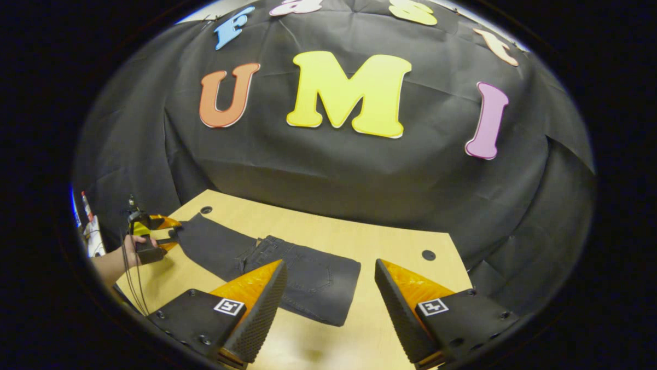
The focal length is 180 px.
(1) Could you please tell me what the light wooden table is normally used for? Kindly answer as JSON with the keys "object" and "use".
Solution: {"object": "light wooden table", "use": "providing a flat surface to place things or work on"}
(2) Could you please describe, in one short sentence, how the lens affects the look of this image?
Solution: The image has a wide fisheye look, with curved distortion and black, darkened corners.
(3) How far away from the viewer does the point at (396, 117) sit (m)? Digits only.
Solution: 0.436
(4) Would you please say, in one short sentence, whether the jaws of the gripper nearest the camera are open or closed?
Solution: The jaws of the nearest gripper are open.
